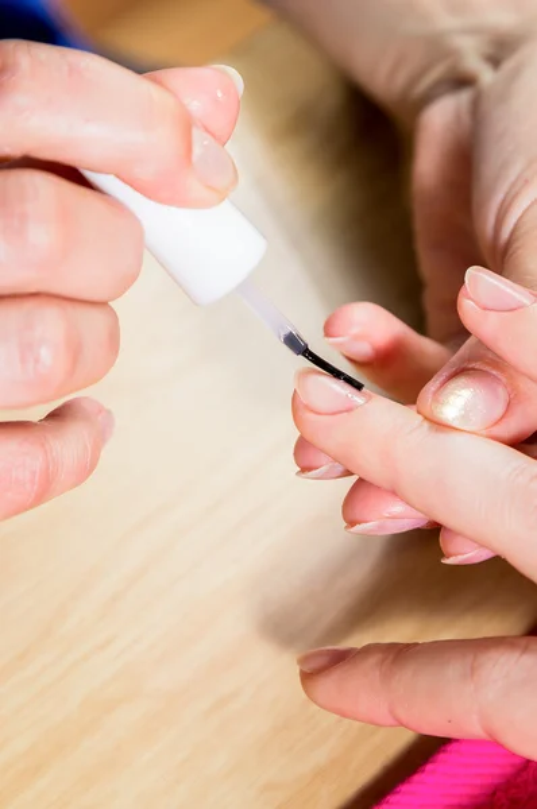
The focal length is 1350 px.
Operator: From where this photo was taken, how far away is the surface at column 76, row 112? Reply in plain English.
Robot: Roughly 0.208 m.
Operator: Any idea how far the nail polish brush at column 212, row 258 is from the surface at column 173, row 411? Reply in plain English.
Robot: Close to 0.070 m.
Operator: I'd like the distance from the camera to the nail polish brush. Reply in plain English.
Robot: Somewhere near 0.224 m.
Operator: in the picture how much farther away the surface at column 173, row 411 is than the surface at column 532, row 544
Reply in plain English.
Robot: Around 0.052 m deeper.
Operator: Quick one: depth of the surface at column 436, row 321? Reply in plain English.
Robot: Looks like 0.307 m.
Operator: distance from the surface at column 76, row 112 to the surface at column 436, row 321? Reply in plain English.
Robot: My estimate is 0.123 m.
